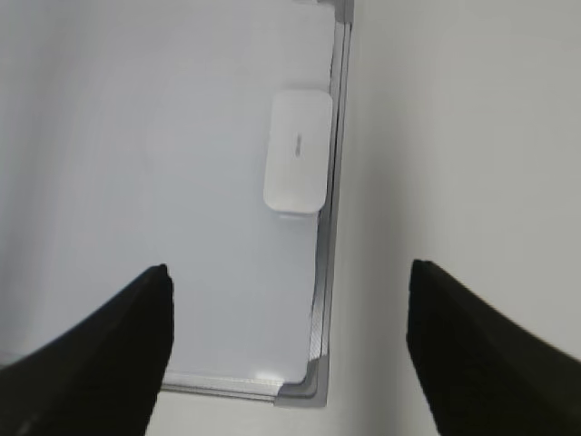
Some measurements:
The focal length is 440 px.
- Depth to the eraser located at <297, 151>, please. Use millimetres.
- Its depth is about 444 mm.
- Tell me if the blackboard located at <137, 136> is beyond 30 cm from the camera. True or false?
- true
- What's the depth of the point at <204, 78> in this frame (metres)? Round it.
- It's roughly 0.49 m from the lens.
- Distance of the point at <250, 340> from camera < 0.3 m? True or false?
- false
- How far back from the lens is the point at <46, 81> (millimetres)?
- The point at <46, 81> sits about 503 mm away.
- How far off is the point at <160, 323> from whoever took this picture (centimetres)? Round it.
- That's 11 cm.
